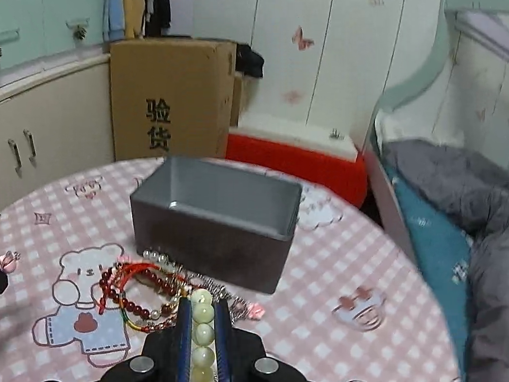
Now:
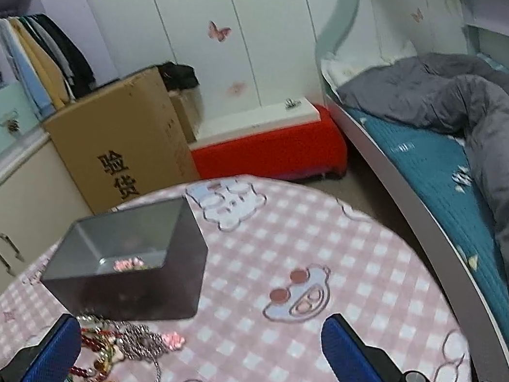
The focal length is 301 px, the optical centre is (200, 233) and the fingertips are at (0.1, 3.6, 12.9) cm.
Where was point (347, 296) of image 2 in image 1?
[395, 324]
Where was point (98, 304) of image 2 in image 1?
[173, 247]
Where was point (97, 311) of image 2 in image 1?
[172, 253]
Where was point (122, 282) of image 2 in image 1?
[220, 236]
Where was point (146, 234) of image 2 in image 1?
[248, 202]
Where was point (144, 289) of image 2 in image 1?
[236, 252]
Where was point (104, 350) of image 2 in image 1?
[176, 296]
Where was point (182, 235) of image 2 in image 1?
[295, 218]
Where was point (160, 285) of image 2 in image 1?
[254, 254]
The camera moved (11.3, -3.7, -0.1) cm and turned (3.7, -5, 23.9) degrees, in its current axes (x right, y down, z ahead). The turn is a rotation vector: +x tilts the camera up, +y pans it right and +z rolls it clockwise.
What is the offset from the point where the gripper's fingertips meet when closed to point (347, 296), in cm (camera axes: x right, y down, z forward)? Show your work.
Match in image 1: (395, 324)
Lens distortion: too large to triangulate
Estimated depth: about 21.5 cm
Right of the camera: about 11.7 cm
Down from the camera: about 5.1 cm
From the fingertips = (right, down, depth) - fingertips = (11.7, 5.1, 21.5) - (0.1, 3.6, 12.9) = (11.6, 1.5, 8.6) cm
Between the fingers? no
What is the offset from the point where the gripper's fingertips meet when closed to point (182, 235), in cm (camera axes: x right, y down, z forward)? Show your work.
Match in image 1: (295, 218)
Lens distortion: small
Without the rotation = (295, 218) rotated by (-3.7, 5, -23.9) degrees = (313, 193)
Parallax in x = 313 - 182 = 131 px
Pixels from centre = 313 - 200 = 113 px
Depth = (focal length * move right - pixels from centre * move ahead) / parallax = (301 * 11.3 - 113 * (-0.1)) / 131 = (3401.3 - (-11.3)) / 131 = 3412.6 / 131 = 26.1 cm
Right of the camera = (x - centre x) * depth / focal length = (182 - 200) * 26.1 / 301 = -1.6 cm
Down from the camera = (y - centre y) * depth / focal length = (235 - 233) * 26.1 / 301 = 0.2 cm
From the fingertips = (right, down, depth) - fingertips = (-1.6, 0.2, 26.1) - (0.1, 3.6, 12.9) = (-1.7, -3.4, 13.2) cm
Between the fingers? no
